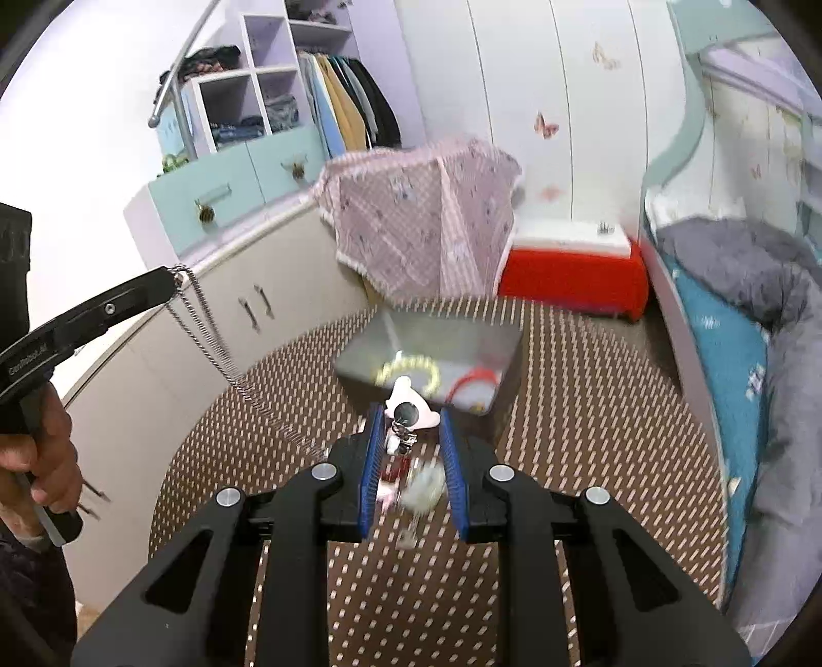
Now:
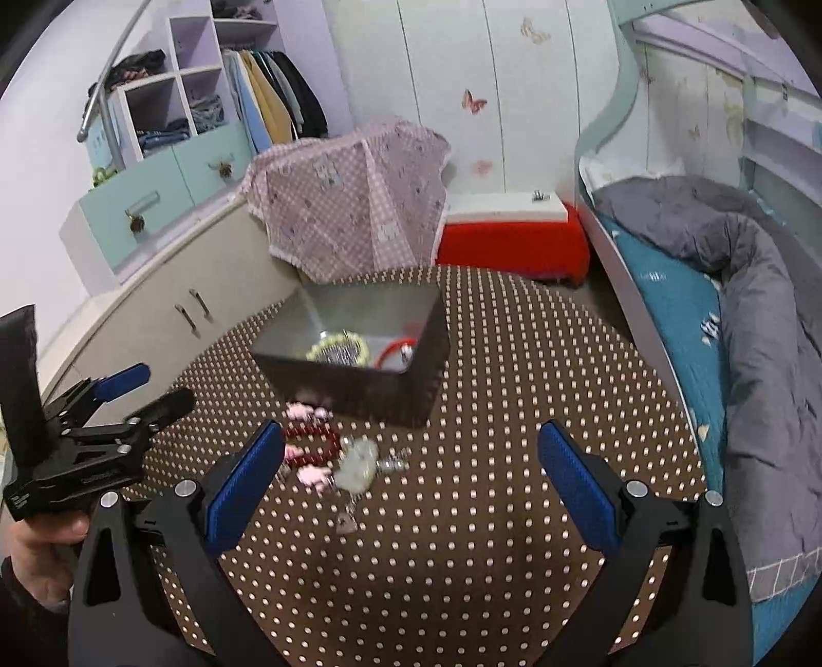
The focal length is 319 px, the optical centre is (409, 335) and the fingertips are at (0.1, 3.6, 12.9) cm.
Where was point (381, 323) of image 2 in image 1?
[457, 353]
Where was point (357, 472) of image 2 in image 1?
[423, 493]
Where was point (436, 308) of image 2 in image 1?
[517, 349]
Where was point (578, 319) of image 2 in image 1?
[636, 368]
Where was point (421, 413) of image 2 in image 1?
[490, 445]
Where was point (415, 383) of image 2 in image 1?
[490, 418]
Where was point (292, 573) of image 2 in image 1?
[346, 577]
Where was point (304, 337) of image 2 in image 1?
[381, 358]
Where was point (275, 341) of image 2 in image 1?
[355, 360]
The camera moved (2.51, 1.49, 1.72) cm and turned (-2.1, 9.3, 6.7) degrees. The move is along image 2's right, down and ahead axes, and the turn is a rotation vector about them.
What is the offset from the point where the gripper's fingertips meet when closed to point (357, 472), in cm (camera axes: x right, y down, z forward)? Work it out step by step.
In image 1: (423, 493)
Lens distortion: too large to triangulate
Estimated depth: about 20.4 cm
Right of the camera: about -3.6 cm
Down from the camera: about 9.5 cm
From the fingertips = (right, down, depth) - fingertips = (-3.6, 9.5, 20.4) - (0.1, 3.6, 12.9) = (-3.7, 5.9, 7.5) cm
Between the fingers? no
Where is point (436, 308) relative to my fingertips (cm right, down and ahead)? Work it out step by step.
In image 1: (517, 349)
Lens distortion: too large to triangulate
Estimated depth: about 23.8 cm
Right of the camera = (x - centre x) * depth / focal length = (436 - 409) * 23.8 / 319 = 2.0 cm
Down from the camera = (y - centre y) * depth / focal length = (308 - 335) * 23.8 / 319 = -2.0 cm
From the fingertips = (right, down, depth) - fingertips = (2.0, -2.0, 23.8) - (0.1, 3.6, 12.9) = (1.9, -5.6, 10.9) cm
Between the fingers? no
